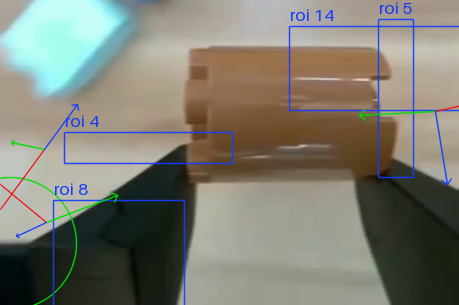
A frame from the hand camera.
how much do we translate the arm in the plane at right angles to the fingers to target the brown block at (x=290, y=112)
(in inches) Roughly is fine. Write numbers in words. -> Zero inches to the right, one inch up
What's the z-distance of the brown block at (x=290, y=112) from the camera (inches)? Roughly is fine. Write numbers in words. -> Three inches
